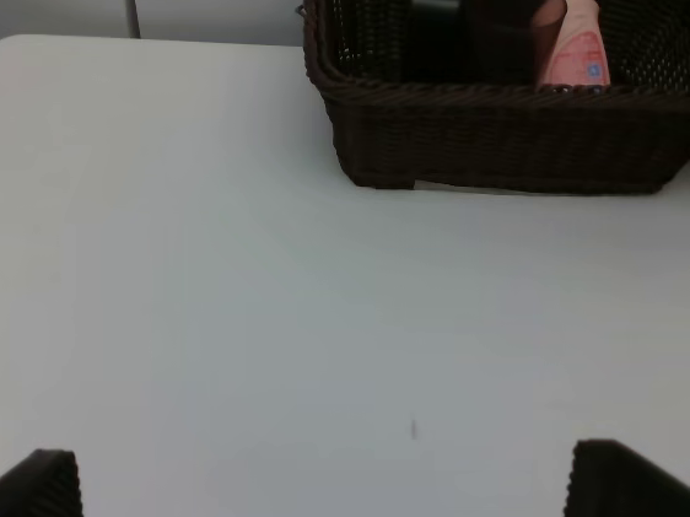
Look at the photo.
> Looking down the gripper's axis, how far ahead of the tips is the deep dark brown basket located at (618, 140) in centimeters? A rough figure will do. Answer in JSON.
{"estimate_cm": 38}
> left shift needed to align gripper with the deep dark brown basket located at (618, 140)? Answer in JSON.
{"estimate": false}
